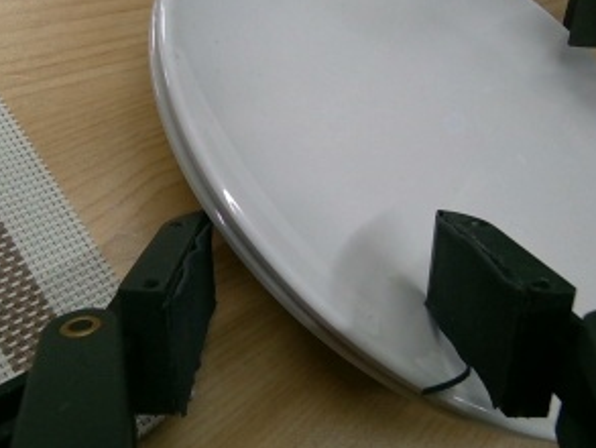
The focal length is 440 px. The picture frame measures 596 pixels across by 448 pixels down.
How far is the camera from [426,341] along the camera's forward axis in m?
0.092

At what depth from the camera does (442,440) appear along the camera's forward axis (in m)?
0.114

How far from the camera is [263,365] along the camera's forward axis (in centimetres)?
10.5

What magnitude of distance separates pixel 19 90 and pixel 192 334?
0.286 feet

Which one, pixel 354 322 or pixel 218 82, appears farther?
pixel 218 82

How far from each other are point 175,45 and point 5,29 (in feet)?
0.208

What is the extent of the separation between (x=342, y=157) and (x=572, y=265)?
0.309ft

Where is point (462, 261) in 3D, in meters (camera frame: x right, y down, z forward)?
(0.031, 0.007, 0.083)

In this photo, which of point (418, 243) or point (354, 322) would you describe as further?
point (418, 243)

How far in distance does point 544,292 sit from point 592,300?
4.06 inches

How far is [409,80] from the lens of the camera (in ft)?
0.553

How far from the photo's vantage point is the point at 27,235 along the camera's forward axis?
98 millimetres

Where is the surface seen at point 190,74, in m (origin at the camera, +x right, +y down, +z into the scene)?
(-0.025, -0.034, 0.099)

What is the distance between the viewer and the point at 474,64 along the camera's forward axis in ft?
0.625

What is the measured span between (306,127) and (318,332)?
0.200ft

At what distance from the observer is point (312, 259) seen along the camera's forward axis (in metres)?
0.096

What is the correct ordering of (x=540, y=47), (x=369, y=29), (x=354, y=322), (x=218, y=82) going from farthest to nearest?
(x=540, y=47)
(x=369, y=29)
(x=218, y=82)
(x=354, y=322)

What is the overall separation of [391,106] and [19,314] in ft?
0.418

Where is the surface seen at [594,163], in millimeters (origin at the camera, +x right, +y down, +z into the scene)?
(126, -26, 190)

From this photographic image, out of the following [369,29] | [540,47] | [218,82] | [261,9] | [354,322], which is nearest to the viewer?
[354,322]

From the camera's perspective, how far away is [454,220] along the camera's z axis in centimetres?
9.1

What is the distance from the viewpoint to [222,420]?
0.314 ft
